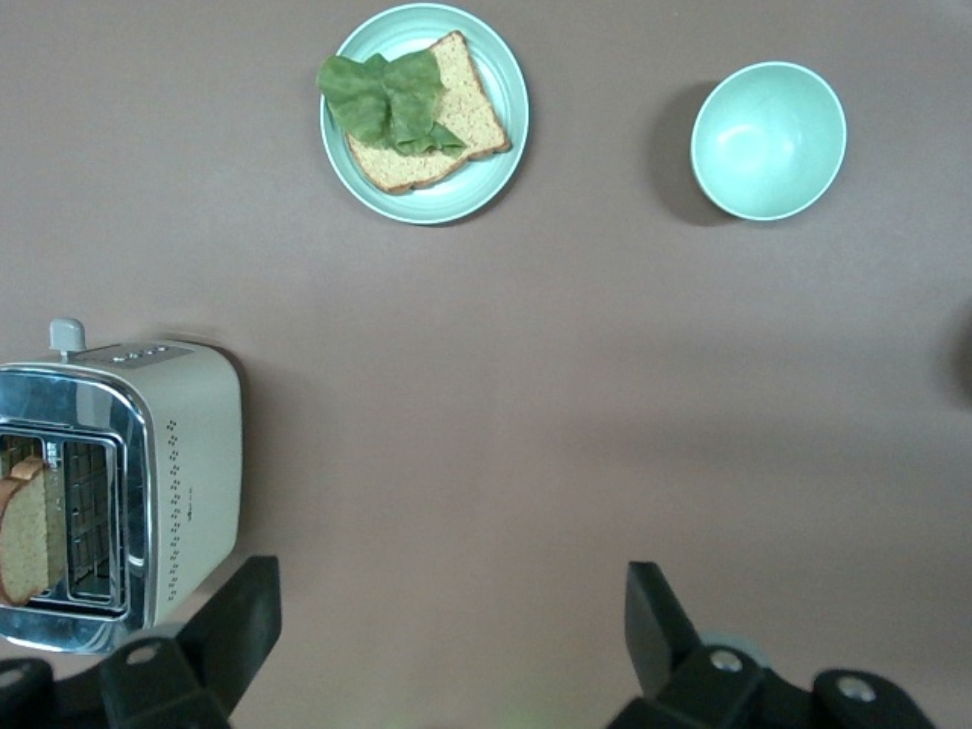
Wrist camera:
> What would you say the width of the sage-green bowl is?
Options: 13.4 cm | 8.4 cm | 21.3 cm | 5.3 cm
13.4 cm
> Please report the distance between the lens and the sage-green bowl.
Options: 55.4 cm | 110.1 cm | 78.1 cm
55.4 cm
